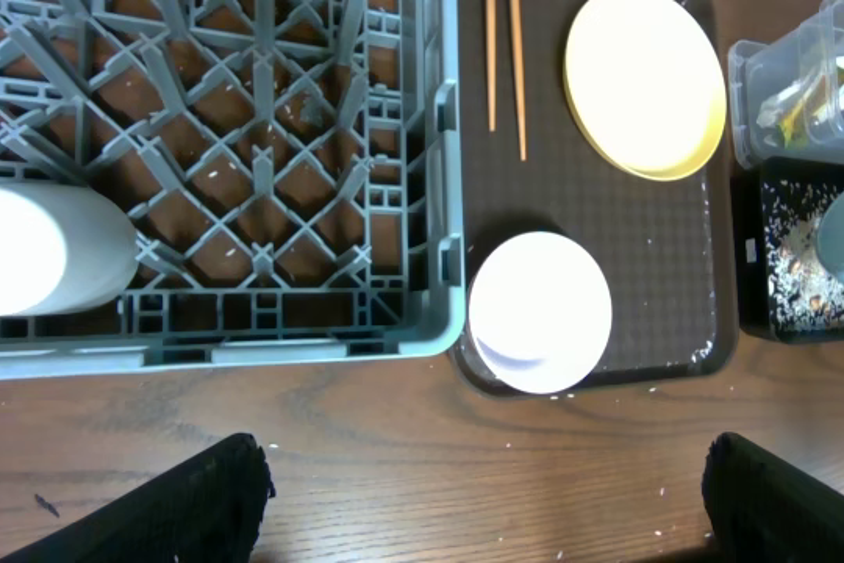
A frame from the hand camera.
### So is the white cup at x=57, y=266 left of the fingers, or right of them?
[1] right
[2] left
[2]

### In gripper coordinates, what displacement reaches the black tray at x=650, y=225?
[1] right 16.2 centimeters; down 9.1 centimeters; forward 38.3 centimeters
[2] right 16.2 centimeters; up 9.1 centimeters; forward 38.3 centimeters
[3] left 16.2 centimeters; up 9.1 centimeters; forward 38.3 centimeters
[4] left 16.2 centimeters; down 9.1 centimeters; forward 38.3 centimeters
[1]

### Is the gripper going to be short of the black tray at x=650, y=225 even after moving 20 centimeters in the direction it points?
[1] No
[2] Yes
[2]

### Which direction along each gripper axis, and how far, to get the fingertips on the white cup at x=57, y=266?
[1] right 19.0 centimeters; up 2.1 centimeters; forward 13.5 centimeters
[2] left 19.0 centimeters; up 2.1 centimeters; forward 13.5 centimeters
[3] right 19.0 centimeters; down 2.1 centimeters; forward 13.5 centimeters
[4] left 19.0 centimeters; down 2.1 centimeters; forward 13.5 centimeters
[4]

